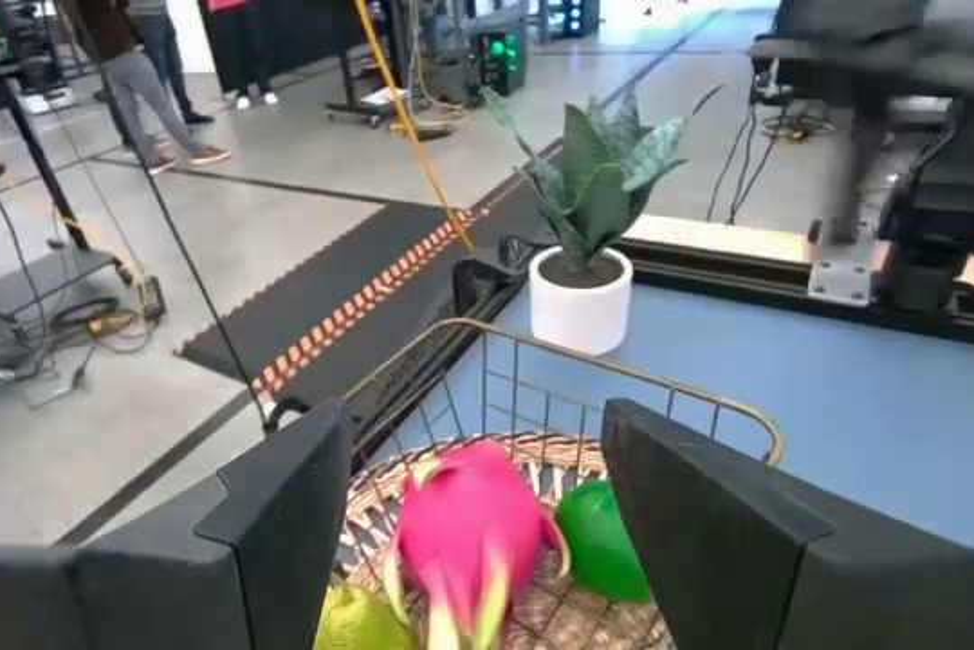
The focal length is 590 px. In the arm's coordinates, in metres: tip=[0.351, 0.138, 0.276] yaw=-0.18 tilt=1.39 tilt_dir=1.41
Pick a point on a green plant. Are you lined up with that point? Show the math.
Green plant: pixel (605, 156)
Where the gripper would land if lowered straight down: below the image
Offset right in the image ≈ 0.129 m
Offset up in the image ≈ 0.382 m
Image right, in the arm's axes = (cos(yaw), sin(yaw)) = (cos(-0.18), sin(-0.18)) = (0.984, -0.179)
Image up, in the arm's axes = (-sin(yaw), cos(yaw)) = (0.179, 0.984)
Move = offset right × image right + offset up × image up = 0.129 × (0.984, -0.179) + 0.382 × (0.179, 0.984) = (0.195, 0.353) m
New position = tip + move = (0.351, 0.138) + (0.195, 0.353) = (0.546, 0.491) m
Distance to move = √(0.195² + 0.353²) = 0.403 m
Lined up (within 0.02 m)? 0.403 ≥ 0.02, so no
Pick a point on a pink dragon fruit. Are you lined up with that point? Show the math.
Pink dragon fruit: pixel (477, 524)
Where the gripper would land if lowered straight down: below the image
Offset right in the image ≈ 0.000 m
Offset up in the image ≈ 0.130 m
Image right, in the arm's axes = (cos(yaw), sin(yaw)) = (cos(-0.18), sin(-0.18)) = (0.984, -0.179)
Image up, in the arm's axes = (-sin(yaw), cos(yaw)) = (0.179, 0.984)
Move = offset right × image right + offset up × image up = 0.000 × (0.984, -0.179) + 0.130 × (0.179, 0.984) = (0.023, 0.128) m
New position = tip + move = (0.351, 0.138) + (0.023, 0.128) = (0.374, 0.266) m
Distance to move = √(0.023² + 0.128²) = 0.130 m
Lined up (within 0.02 m)? 0.130 ≥ 0.02, so no
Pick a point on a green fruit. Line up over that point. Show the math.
Green fruit: pixel (605, 560)
Where the gripper would land if lowered straight down: below the image
Offset right in the image ≈ 0.067 m
Offset up in the image ≈ 0.124 m
Image right, in the arm's axes = (cos(yaw), sin(yaw)) = (cos(-0.18), sin(-0.18)) = (0.984, -0.179)
Image up, in the arm's axes = (-sin(yaw), cos(yaw)) = (0.179, 0.984)
Move = offset right × image right + offset up × image up = 0.067 × (0.984, -0.179) + 0.124 × (0.179, 0.984) = (0.088, 0.110) m
New position = tip + move = (0.351, 0.138) + (0.088, 0.110) = (0.439, 0.248) m
Distance to move = √(0.088² + 0.110²) = 0.141 m
Lined up before moving (within 0.02 m)? 0.141 ≥ 0.02, so no
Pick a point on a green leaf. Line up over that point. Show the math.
Green leaf: pixel (653, 154)
Where the gripper would land if lowered straight down: below the image
Offset right in the image ≈ 0.171 m
Offset up in the image ≈ 0.394 m
Image right, in the arm's axes = (cos(yaw), sin(yaw)) = (cos(-0.18), sin(-0.18)) = (0.984, -0.179)
Image up, in the arm's axes = (-sin(yaw), cos(yaw)) = (0.179, 0.984)
Move = offset right × image right + offset up × image up = 0.171 × (0.984, -0.179) + 0.394 × (0.179, 0.984) = (0.239, 0.357) m
New position = tip + move = (0.351, 0.138) + (0.239, 0.357) = (0.590, 0.495) m
Distance to move = √(0.239² + 0.357²) = 0.430 m
Lined up before moving (within 0.02 m)? 0.430 ≥ 0.02, so no
